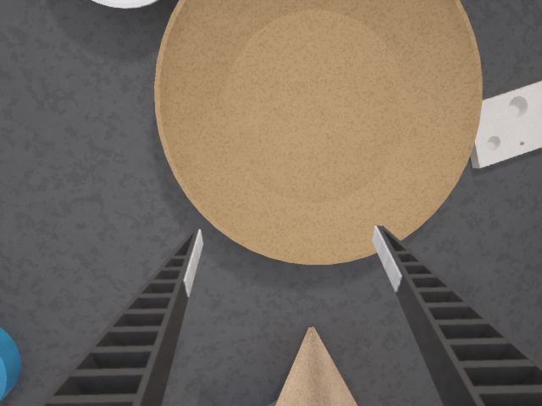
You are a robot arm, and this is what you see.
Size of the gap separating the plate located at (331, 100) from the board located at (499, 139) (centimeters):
1.8
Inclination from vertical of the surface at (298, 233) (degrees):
59
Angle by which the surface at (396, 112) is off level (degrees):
0
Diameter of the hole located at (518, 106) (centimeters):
1.9
